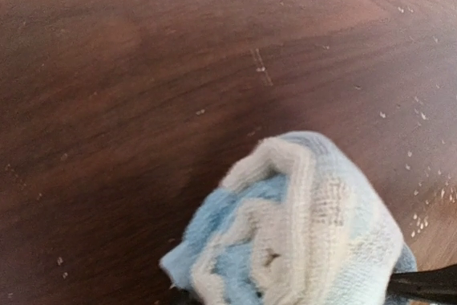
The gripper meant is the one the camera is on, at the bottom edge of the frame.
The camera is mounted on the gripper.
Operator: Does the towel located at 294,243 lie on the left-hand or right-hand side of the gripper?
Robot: Right.
